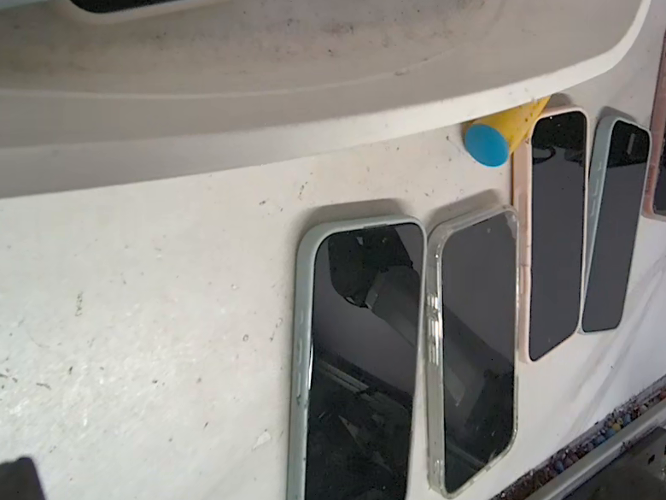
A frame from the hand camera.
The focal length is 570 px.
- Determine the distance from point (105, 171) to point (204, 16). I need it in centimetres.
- Somewhere around 11.1cm.
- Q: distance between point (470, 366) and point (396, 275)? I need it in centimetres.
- Estimated: 8.9cm.
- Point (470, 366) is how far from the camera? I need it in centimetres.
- Roughly 34.4cm from the viewpoint.
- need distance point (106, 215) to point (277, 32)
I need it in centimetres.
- That's roughly 9.4cm.
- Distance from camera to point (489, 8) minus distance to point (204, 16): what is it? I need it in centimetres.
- It's 8.7cm deeper.
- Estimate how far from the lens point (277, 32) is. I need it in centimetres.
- Maybe 22.4cm.
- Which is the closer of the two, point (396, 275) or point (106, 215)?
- Point (106, 215), I think.
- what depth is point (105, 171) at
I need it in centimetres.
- About 11.4cm from the camera.
